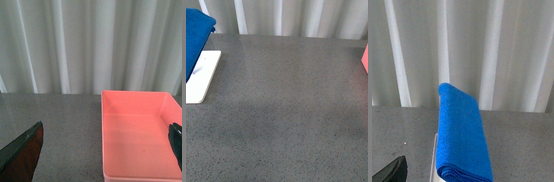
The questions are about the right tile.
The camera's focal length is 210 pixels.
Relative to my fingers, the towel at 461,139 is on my left.
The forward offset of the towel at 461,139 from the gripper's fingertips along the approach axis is 21.5 cm.
